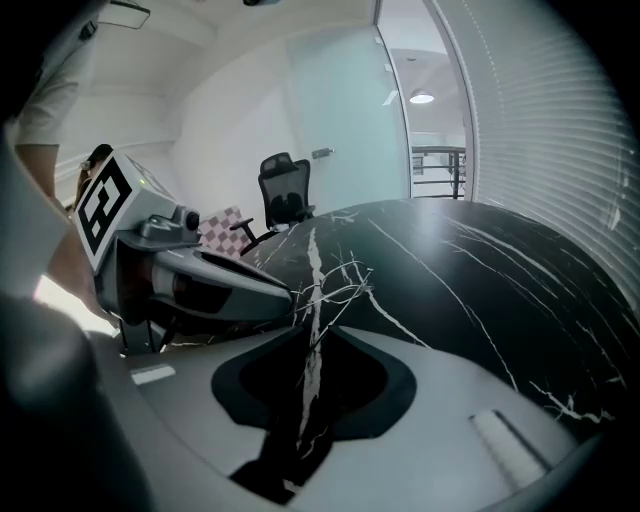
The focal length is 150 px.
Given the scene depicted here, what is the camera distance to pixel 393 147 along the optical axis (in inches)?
45.56

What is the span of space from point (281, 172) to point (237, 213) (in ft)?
1.746

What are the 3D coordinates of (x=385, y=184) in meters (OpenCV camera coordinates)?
(0.648, -0.679, 1.346)

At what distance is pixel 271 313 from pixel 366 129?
5.316 feet

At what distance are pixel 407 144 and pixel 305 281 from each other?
1.626m

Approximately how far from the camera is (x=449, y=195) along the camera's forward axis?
58.69 inches

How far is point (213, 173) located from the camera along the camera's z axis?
156.7 cm

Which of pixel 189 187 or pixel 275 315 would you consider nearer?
pixel 275 315

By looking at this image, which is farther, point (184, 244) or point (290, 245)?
point (290, 245)

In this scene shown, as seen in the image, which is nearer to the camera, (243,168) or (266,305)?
(266,305)

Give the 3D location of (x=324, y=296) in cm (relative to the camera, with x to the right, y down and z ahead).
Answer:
(0.6, 5.3, 18.1)

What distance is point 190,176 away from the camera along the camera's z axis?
161.6 cm

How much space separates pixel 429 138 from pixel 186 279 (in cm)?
253.2

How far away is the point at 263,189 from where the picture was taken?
4.324ft

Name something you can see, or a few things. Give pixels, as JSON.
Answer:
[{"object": "glasses", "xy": [335, 291]}]

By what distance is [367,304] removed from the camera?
0.156 m

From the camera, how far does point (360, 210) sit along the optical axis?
43.7cm

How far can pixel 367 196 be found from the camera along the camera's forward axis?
1.438 m
